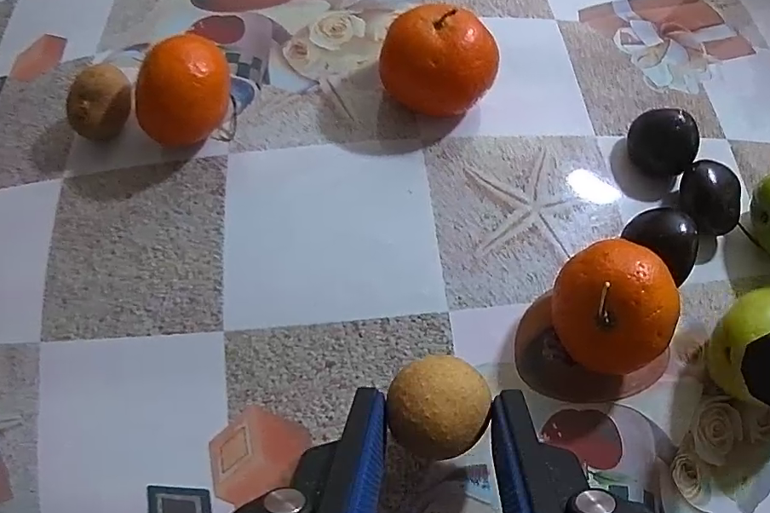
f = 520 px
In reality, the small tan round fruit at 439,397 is 0.025 m wide.
